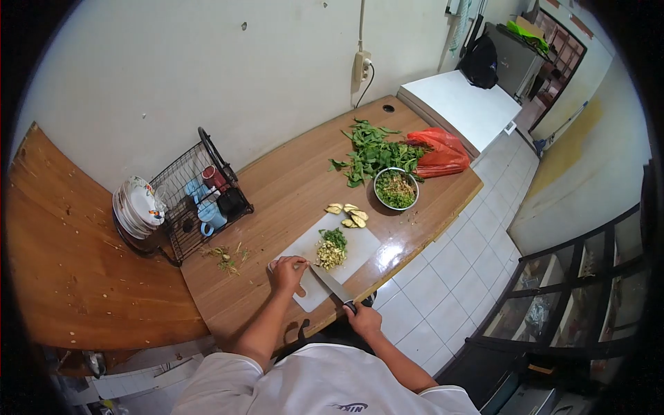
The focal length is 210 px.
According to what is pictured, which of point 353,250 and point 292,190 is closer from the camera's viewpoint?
point 353,250

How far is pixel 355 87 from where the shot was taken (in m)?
0.889

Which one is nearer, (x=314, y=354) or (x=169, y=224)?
(x=314, y=354)

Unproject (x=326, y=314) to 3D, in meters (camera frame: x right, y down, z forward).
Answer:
(-0.019, 0.352, 0.673)

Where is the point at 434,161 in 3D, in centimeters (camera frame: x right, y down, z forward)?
(44.0, -22.1, 81.7)

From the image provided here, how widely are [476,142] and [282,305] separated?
111.7 centimetres

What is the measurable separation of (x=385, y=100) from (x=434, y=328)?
1.540 m

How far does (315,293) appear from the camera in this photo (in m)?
0.702

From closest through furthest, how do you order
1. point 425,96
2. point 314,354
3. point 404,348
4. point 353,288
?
point 314,354 < point 353,288 < point 425,96 < point 404,348

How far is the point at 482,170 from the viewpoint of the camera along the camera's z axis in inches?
69.83

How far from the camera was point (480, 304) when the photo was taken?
127.8 cm

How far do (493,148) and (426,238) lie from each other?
2.105m

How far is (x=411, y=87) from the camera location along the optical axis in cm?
100.5

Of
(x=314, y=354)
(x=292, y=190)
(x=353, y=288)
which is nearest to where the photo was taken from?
(x=314, y=354)

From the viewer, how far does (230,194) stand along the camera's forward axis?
69.5cm

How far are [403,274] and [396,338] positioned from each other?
468 millimetres

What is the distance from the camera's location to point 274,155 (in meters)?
0.890

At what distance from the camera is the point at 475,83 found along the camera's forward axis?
1.057m

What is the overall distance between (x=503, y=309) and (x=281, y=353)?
167.3 centimetres

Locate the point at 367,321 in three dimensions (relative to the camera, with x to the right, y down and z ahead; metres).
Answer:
(0.106, 0.323, 0.565)

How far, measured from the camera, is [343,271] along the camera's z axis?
2.387 ft

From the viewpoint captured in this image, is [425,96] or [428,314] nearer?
[425,96]

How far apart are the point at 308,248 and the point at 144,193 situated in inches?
25.27
